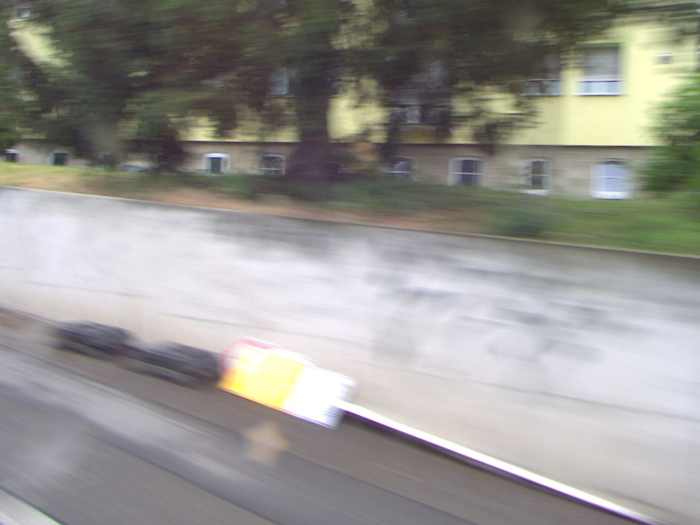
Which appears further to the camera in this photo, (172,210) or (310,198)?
(310,198)

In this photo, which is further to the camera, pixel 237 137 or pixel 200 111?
pixel 237 137

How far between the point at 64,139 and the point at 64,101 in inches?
25.0

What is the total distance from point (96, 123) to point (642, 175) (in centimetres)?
1119

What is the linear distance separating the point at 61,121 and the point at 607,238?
6.75 metres

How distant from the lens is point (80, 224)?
21.7 ft

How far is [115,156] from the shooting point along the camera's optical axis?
22.3 ft

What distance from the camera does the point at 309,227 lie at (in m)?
4.82

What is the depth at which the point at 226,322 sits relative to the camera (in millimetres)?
5290

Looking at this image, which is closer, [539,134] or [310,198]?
[539,134]

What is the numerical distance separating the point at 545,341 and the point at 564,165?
12795 millimetres

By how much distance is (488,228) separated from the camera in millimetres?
6003

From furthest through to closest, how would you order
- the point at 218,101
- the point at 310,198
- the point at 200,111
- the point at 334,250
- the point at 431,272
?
the point at 310,198
the point at 218,101
the point at 200,111
the point at 334,250
the point at 431,272

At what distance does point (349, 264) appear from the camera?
4566 mm

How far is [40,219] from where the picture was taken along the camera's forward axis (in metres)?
7.05

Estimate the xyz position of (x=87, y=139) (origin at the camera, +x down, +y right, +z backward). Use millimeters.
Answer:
(-1570, -3468, -7619)

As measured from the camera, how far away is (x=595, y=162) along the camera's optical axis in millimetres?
14934

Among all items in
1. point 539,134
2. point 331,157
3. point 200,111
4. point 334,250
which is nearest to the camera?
point 334,250

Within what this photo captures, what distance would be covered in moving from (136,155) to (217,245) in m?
2.22

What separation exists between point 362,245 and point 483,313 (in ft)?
3.70

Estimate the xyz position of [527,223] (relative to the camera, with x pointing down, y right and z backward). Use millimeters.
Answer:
(-345, 1657, -5157)

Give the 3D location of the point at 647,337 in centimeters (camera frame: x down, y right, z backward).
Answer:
(44, 180, -332)

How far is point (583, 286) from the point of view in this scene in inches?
140
